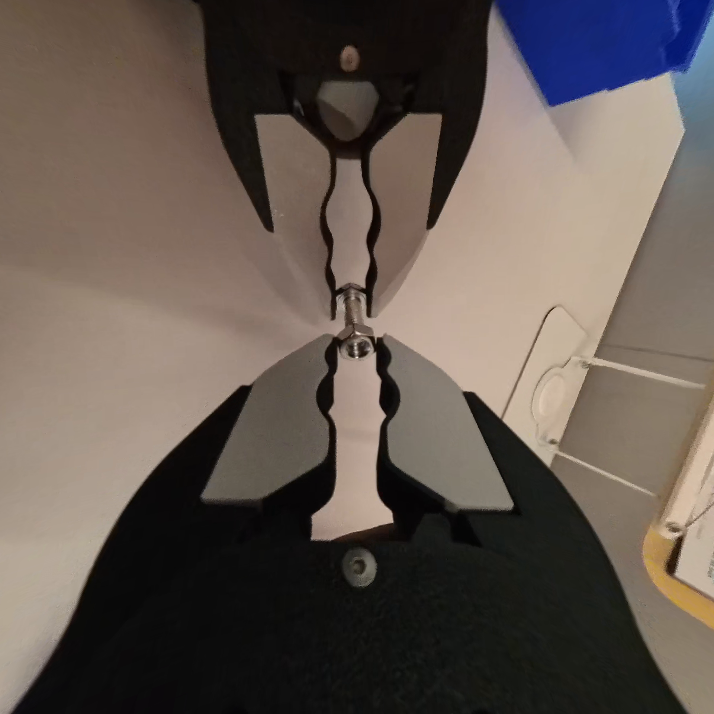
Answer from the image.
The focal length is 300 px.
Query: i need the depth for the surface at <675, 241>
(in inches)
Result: 18.2
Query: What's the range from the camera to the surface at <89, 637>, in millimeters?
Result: 44
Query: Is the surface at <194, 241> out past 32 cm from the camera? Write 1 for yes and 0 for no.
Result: 0
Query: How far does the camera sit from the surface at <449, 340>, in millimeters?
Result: 313
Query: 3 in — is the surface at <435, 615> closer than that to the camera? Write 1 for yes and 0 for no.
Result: 1
